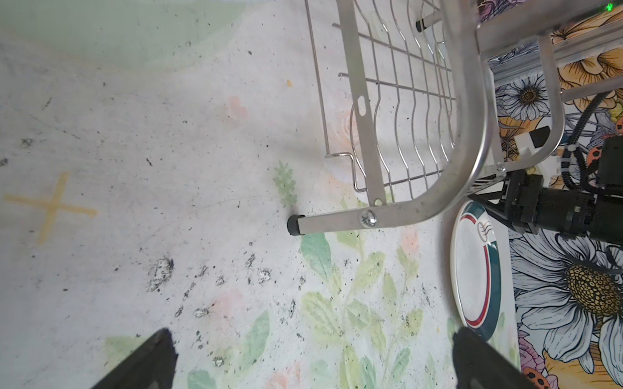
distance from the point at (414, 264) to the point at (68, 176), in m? 0.341 m
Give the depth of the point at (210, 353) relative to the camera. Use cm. 18.0 cm
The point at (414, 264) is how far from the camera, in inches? 14.0 in
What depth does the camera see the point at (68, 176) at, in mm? 143 mm
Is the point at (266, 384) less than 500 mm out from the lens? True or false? True
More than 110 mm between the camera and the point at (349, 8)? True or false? True
